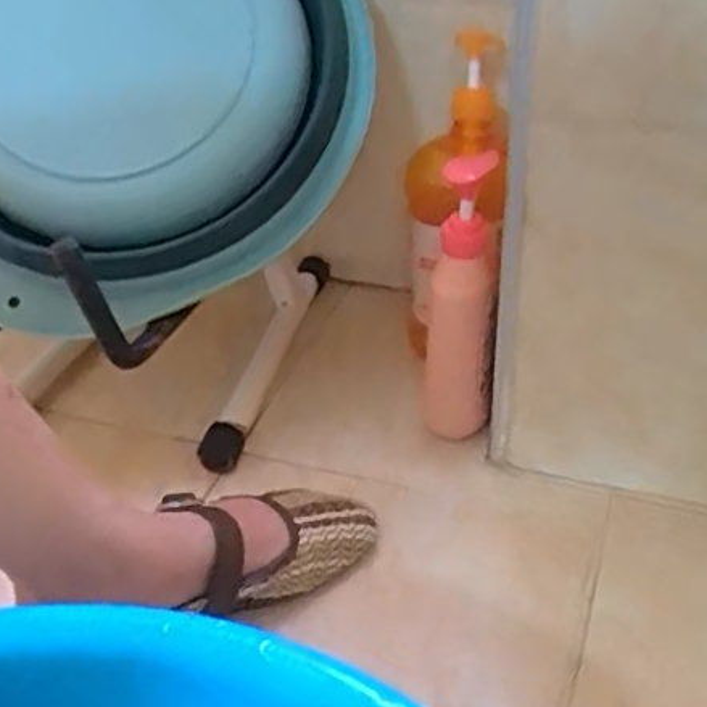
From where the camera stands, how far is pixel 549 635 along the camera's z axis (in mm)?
577

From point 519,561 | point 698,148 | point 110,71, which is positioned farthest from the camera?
point 110,71

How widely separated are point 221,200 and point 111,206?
0.254ft

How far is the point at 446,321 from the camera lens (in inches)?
26.17

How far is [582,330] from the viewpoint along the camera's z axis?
0.64 m

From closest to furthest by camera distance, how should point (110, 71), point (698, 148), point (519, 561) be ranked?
point (698, 148), point (519, 561), point (110, 71)

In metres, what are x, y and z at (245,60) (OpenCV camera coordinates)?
(-0.080, -0.219, 0.686)

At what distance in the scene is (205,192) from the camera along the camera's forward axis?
2.189ft

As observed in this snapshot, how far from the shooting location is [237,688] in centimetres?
36.5

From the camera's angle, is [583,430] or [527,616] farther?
[583,430]

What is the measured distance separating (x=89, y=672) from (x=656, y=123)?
0.45m

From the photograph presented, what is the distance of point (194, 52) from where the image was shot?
0.69 meters

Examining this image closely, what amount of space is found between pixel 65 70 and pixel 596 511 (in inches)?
20.35

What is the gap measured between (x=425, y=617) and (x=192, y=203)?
1.114 ft

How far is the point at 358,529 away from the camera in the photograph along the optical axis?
2.050 feet

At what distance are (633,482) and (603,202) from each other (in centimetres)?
21.4

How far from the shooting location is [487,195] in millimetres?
711

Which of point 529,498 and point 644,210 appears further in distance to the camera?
point 529,498

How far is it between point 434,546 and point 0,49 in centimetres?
49.0

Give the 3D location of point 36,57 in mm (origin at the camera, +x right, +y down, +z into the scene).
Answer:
(-237, -222, 696)

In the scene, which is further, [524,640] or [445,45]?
[445,45]

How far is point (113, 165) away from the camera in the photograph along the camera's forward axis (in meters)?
0.66

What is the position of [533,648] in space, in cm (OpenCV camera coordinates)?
(11.7, 19.1, 57.1)
